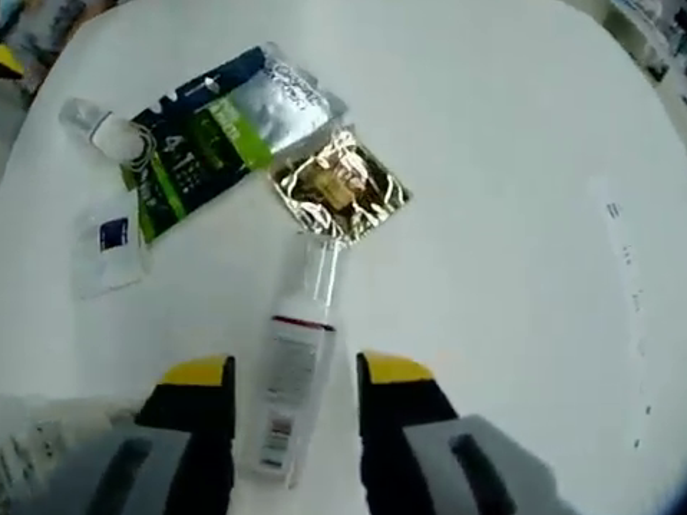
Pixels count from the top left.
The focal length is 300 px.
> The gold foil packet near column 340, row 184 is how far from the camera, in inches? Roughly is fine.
7 in
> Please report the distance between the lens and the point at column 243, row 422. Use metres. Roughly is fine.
0.13 m
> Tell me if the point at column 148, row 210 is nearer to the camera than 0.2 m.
Yes
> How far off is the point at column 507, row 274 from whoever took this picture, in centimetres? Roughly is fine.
16 cm
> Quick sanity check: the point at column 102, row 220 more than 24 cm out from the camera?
No
